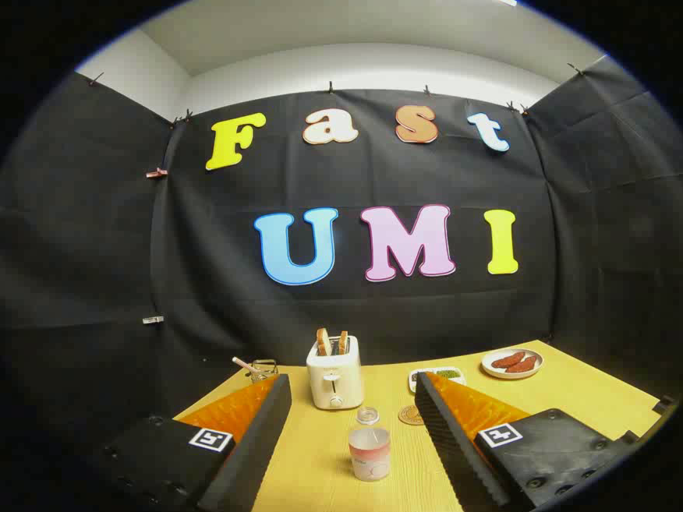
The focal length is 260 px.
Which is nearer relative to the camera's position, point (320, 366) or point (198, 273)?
point (320, 366)

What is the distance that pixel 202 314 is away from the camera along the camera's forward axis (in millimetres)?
886

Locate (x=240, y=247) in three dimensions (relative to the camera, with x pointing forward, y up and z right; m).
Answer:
(0.926, 0.042, -0.386)

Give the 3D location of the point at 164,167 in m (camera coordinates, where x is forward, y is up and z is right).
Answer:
(0.968, 0.515, -0.880)

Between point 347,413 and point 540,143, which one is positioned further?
point 540,143

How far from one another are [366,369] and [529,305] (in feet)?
2.661

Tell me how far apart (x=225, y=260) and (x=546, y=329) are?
4.928ft

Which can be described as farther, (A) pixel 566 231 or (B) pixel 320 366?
(A) pixel 566 231

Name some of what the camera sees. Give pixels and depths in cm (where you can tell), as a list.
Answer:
- bottle [369, 452]: 25.3 cm
- table [582, 405]

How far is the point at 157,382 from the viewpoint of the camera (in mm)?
742

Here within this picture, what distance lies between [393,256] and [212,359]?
0.866 meters

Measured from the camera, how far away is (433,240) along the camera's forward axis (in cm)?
93.5

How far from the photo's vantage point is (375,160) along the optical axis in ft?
3.216

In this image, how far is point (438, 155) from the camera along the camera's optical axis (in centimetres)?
99.3

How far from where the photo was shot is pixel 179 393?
2.730 feet

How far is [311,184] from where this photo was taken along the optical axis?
0.963m

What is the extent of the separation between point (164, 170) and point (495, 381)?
1.636m

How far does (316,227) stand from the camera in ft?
3.072
